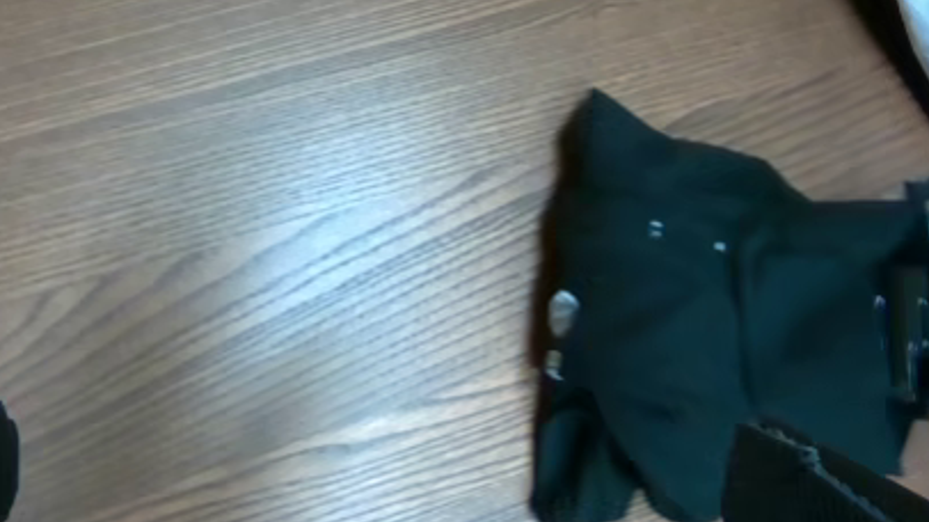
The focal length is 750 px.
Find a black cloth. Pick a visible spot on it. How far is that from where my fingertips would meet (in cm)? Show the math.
Where the fingertips would meet: at (368, 441), depth ≈ 9.5 cm
Black cloth: at (717, 269), depth ≈ 41.0 cm
Ahead = object depth − fingertip depth = 41.0 − 9.5 = 31.5 cm
Right of the fingertips ≈ 19.0 cm
Down from the fingertips ≈ 1.6 cm
Total distance = √(ahead² + right² + down²) = √(31.5² + 19.0² + 1.6²) = 36.8 cm
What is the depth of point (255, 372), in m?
0.421
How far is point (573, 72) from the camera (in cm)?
48.8
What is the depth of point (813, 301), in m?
0.401
